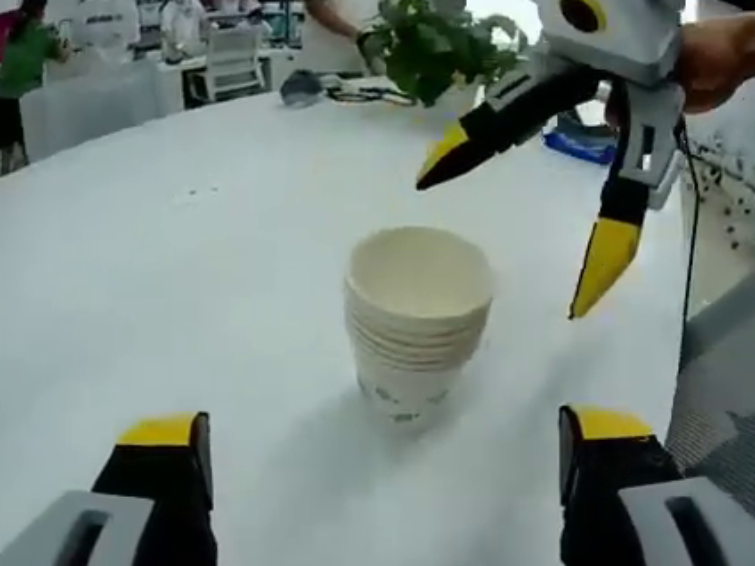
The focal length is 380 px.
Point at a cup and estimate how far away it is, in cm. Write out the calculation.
Pixel: (417, 285)
Endpoints: (346, 326), (485, 326)
Size in the image = 485 - 346 = 139 px
Real size ≈ 6.8 cm
Depth = focal length · real size / size in the image = 380 · 6.8 / 139 = 18.6 cm
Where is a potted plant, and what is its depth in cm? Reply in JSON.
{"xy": [437, 54], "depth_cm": 70.3}
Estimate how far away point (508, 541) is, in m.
0.157
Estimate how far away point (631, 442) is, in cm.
7.5
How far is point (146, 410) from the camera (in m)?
0.214
